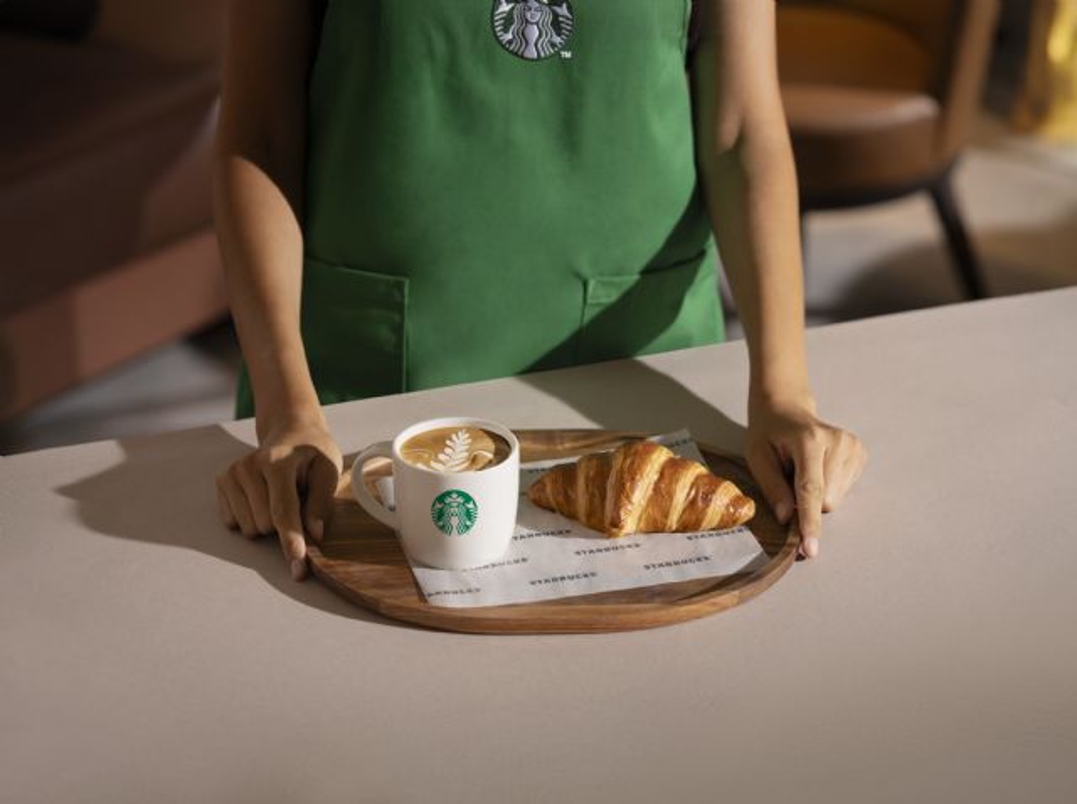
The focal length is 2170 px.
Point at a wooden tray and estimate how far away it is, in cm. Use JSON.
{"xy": [628, 609], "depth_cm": 151.8}
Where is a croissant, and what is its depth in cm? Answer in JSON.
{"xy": [641, 493], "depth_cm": 160.9}
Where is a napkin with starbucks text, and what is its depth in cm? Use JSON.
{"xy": [584, 552], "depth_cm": 159.3}
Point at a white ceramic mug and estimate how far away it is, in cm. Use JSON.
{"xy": [446, 502], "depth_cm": 153.3}
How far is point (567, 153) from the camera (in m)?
1.917
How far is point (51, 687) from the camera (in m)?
1.468
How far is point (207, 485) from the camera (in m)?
1.711
